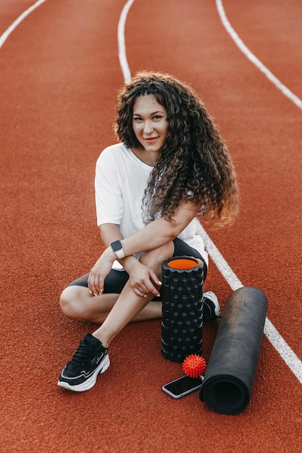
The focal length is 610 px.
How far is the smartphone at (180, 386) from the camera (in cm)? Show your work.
Edge pixels: (166, 394), (203, 377)
Real size parallel to the image plane ≈ 25.3 cm
Size in the image = √((203 - 166)² + (394 - 377)²) = 41 px
Distance = focal length × real size / size in the image = 610 × 25.3 / 41 = 376.4 cm
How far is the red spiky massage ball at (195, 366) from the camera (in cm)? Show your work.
Edge pixels: (182, 366), (206, 366)
Real size parallel to the image plane ≈ 15.3 cm
Size in the image = 206 - 182 = 24 px
Distance = focal length × real size / size in the image = 610 × 15.3 / 24 = 388.9 cm
